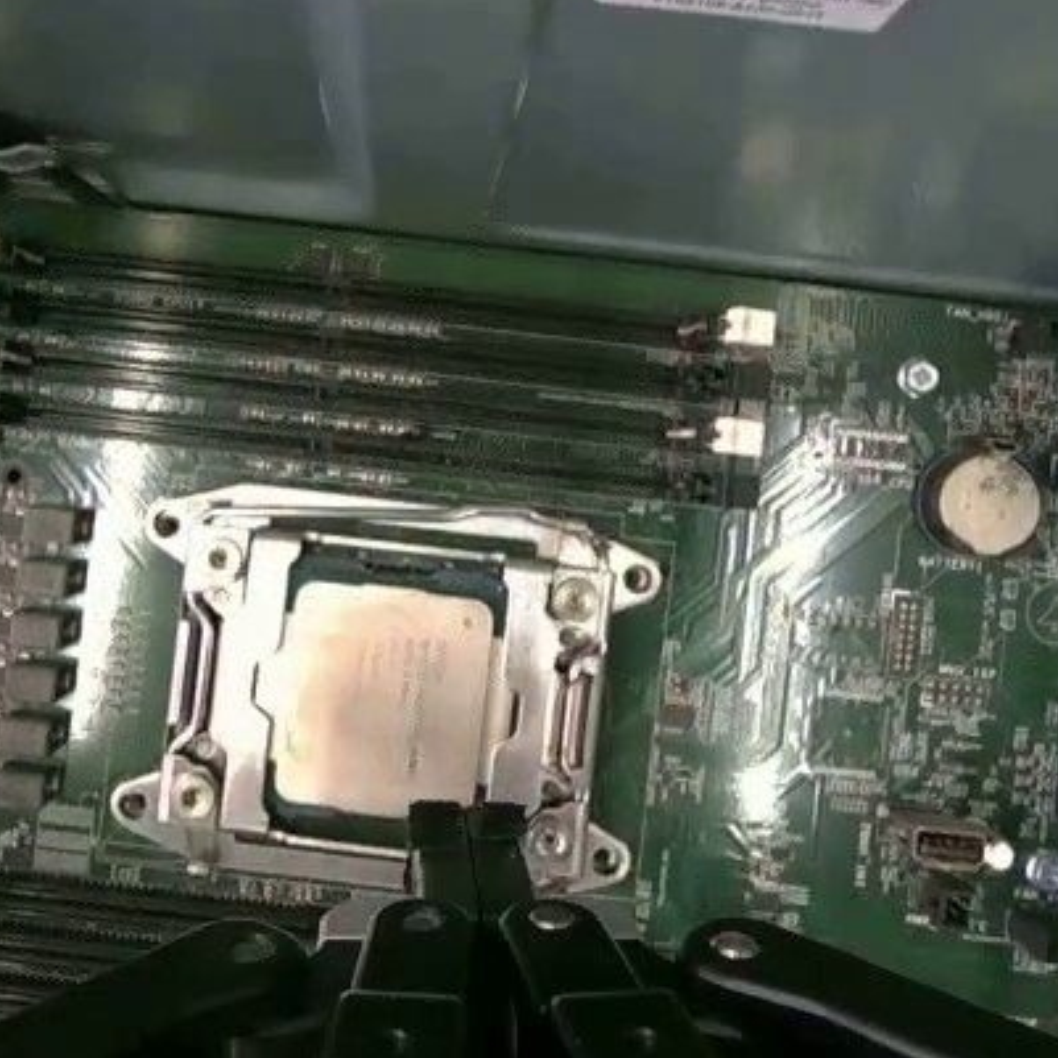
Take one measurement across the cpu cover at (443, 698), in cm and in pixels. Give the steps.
True size: about 8.3 cm
Edge pixels: (172, 671), (599, 715)
Size in pixels = sqrt((599 - 172)^2 + (715 - 671)^2) = 429 px
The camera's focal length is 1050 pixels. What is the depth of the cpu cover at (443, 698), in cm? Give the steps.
Distance = focal length * true size / size in pixels = 1050 * 8.3 / 429 = 20.3 cm
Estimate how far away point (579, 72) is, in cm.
12.9
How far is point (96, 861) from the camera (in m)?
0.206
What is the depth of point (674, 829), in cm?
20.6
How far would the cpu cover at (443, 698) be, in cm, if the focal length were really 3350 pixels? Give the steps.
Distance = focal length * true size / size in pixels = 3350 * 8.3 / 429 = 64.8 cm
